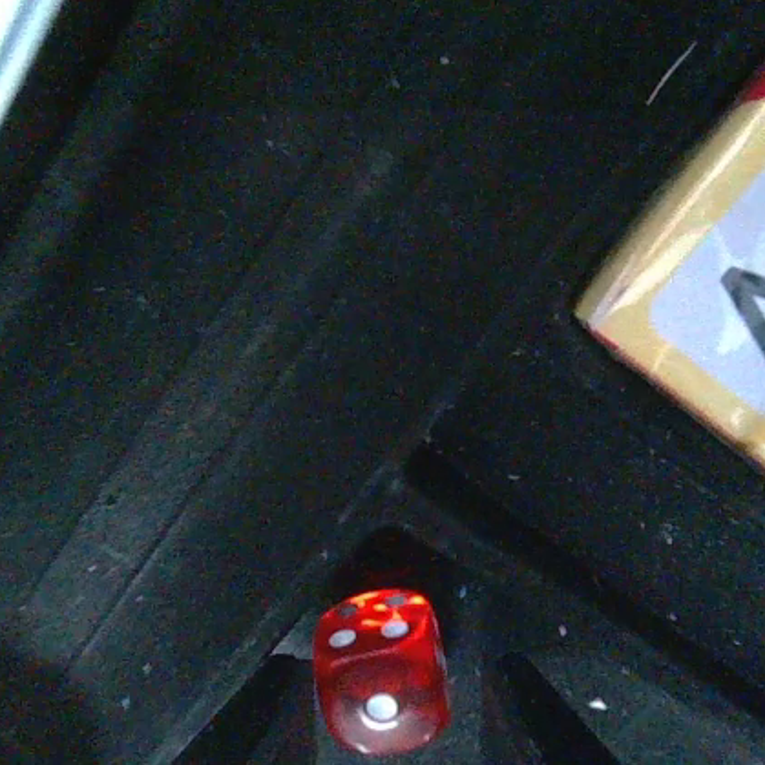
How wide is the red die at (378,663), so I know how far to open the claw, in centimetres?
I'd say 1.6 cm.
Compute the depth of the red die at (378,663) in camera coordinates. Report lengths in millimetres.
I'd estimate 89 mm.
